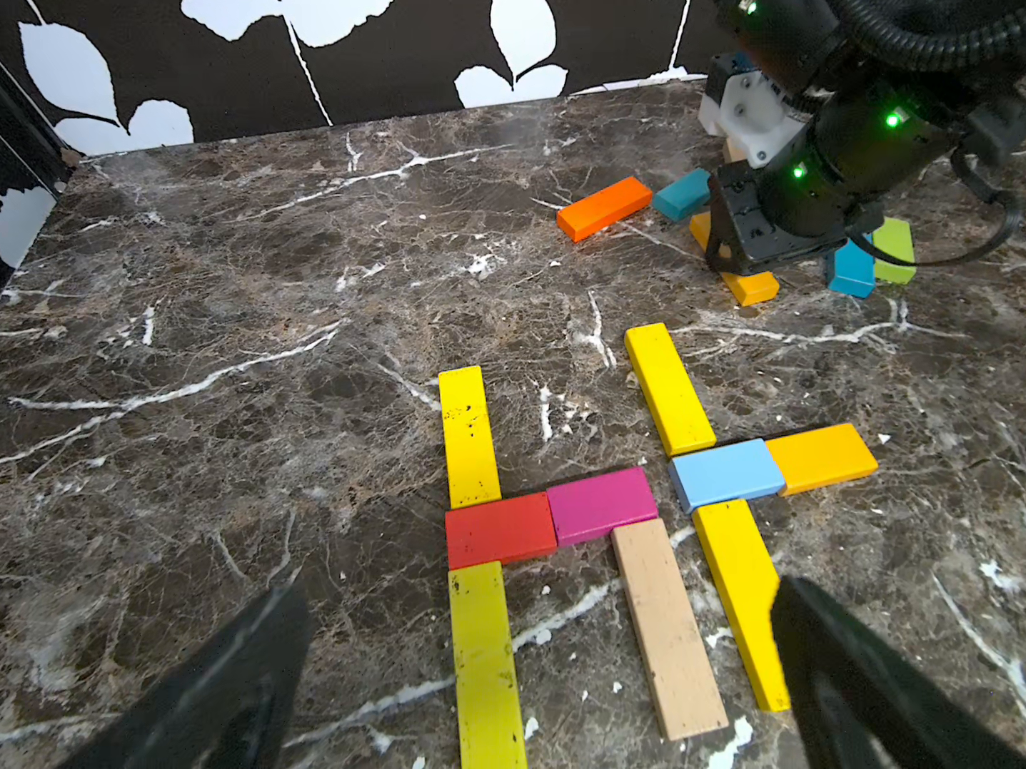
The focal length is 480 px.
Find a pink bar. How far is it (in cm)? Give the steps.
Pixel: (604, 503)
Opposite edges: (552, 518), (651, 493)
Size in pixels = √((651 − 552)² + (518 − 493)²) = 102 px
Actual size ≈ 5.9 cm
Distance = focal length × actual size ÷ size in pixels = 480 × 5.9 ÷ 102 = 27.8 cm
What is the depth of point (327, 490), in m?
0.298
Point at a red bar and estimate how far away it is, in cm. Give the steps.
Pixel: (504, 529)
Opposite edges: (447, 541), (552, 523)
Size in pixels = √((552 − 447)² + (541 − 523)²) = 107 px
Actual size ≈ 5.9 cm
Distance = focal length × actual size ÷ size in pixels = 480 × 5.9 ÷ 107 = 26.5 cm
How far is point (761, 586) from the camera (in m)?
0.252
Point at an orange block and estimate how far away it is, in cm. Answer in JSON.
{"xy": [609, 205], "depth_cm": 43.5}
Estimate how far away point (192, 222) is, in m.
0.447
